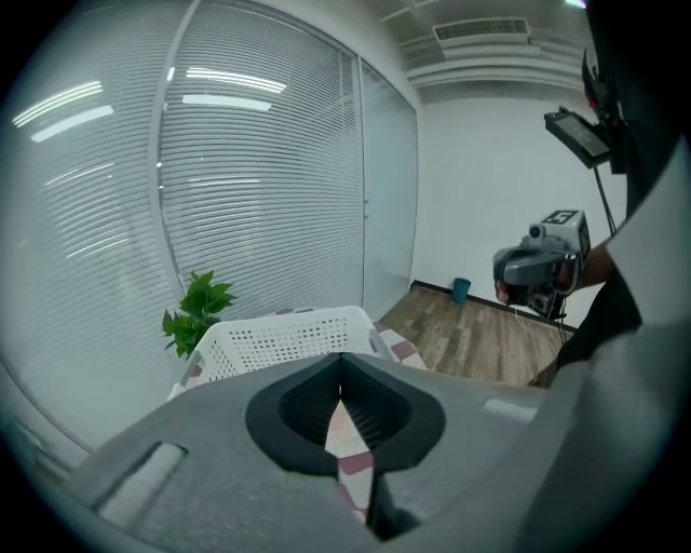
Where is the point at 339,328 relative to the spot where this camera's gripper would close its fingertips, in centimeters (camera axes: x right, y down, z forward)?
(-1.9, 7.6, 26.5)

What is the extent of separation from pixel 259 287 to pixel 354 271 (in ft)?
2.246

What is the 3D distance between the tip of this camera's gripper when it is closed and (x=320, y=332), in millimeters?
278

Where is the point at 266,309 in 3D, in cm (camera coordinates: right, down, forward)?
(-37.2, 16.8, 72.7)

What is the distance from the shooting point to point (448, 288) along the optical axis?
6.641 ft

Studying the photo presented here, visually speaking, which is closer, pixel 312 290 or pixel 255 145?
pixel 255 145

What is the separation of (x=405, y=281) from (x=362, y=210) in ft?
4.327

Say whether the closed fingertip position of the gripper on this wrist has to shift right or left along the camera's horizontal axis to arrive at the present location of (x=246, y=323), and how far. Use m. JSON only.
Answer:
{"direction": "left", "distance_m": 0.227}

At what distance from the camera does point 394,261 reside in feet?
5.471

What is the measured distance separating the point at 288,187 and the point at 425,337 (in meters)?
1.658

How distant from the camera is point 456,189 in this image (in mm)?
1583

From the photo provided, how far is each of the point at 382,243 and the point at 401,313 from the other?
0.900 metres

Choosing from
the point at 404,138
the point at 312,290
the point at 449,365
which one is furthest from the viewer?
the point at 404,138

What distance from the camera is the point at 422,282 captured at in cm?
223.7

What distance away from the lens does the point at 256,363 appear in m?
0.358

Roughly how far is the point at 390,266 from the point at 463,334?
1.055 m

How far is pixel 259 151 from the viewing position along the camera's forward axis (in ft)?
1.752

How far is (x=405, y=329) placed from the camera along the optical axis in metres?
1.569

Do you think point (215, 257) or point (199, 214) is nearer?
point (199, 214)

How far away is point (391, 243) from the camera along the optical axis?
1.515m

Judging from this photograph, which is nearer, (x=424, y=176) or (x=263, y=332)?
(x=263, y=332)

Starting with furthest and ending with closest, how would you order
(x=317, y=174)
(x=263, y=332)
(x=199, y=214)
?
(x=317, y=174) → (x=199, y=214) → (x=263, y=332)

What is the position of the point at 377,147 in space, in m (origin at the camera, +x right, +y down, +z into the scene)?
(0.250, -0.963, 1.042)

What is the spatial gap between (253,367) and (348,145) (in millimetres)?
1177

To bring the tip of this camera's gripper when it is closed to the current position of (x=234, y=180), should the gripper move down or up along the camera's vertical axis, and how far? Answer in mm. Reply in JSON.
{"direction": "up", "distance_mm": 410}

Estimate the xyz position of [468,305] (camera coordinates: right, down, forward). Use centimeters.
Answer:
(162.1, 40.5, 182.4)

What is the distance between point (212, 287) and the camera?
433 millimetres
